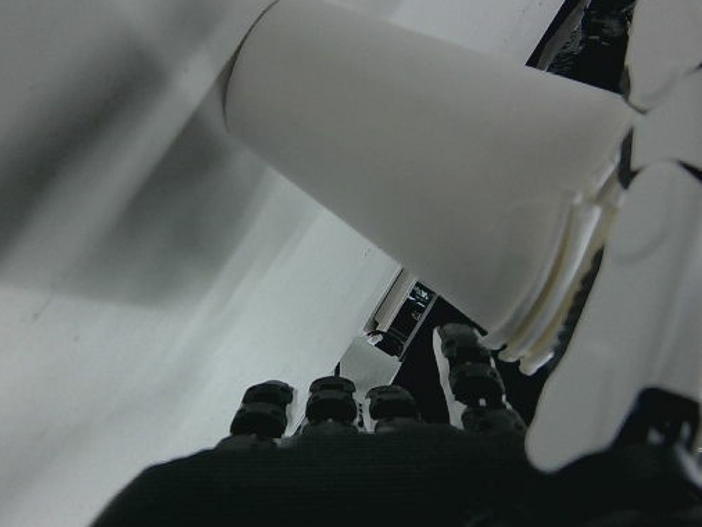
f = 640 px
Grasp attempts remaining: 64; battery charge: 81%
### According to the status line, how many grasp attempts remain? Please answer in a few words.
64 grasp attempts

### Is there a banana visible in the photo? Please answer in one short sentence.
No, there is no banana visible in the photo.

### what depth is the spot at [362, 88] at
In centimeters, please.
That's 15.9 cm.

### How far is the cup at pixel [421, 178] from me, looking through this camera? In centimeters, please.
About 14.6 cm from the camera.

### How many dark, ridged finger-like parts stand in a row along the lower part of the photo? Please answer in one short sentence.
There are four dark, ridged finger-like parts.

### So how far away from us is the spot at [276, 113] in this picture? In centimeters, please.
Roughly 17.8 cm from the viewpoint.

### Depth order question: does the spot at [78, 275] come after the spot at [222, 164] going away from the camera? True or false?
False

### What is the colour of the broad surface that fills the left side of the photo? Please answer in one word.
White

